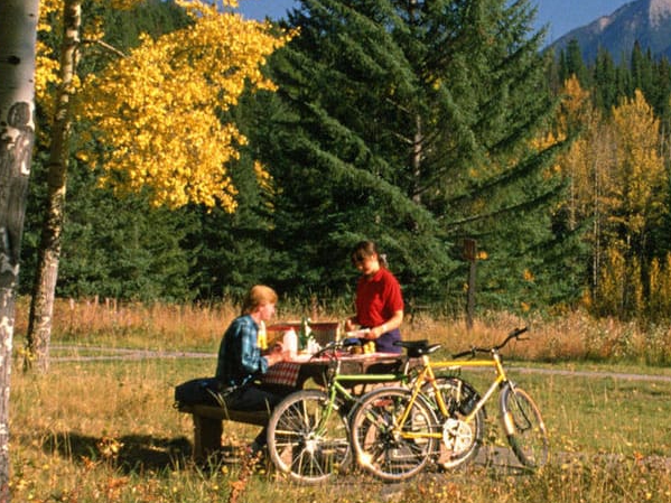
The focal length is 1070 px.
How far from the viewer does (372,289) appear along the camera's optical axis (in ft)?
29.7

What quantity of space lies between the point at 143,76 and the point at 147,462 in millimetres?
5098

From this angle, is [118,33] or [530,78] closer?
[530,78]

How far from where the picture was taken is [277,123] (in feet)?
93.5

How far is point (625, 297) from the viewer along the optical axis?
245ft

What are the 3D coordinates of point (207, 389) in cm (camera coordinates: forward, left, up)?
(845, 96, -108)

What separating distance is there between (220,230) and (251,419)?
132 ft

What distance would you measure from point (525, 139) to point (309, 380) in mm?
21779

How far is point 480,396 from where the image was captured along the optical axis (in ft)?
27.5

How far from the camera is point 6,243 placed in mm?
5761

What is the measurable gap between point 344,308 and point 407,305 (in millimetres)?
2470

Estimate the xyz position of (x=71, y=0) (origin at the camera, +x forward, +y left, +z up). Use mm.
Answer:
(13166, 3041, 2930)

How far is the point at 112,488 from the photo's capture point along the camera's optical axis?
21.7 ft

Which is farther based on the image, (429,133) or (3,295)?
(429,133)

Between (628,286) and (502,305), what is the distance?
166 ft

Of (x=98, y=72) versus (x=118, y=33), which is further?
(x=118, y=33)

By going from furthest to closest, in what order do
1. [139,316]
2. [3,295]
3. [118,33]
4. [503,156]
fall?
[118,33] > [503,156] > [139,316] > [3,295]

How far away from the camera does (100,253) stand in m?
48.3

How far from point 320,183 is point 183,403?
61.8ft

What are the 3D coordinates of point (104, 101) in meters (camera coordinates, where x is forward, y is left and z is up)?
(12.10, 2.46, 1.62)

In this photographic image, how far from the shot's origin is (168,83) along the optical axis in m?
12.2

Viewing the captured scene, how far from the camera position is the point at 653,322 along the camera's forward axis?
72.5ft

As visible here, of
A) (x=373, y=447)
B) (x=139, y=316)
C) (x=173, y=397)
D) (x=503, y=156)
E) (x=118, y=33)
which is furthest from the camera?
(x=118, y=33)
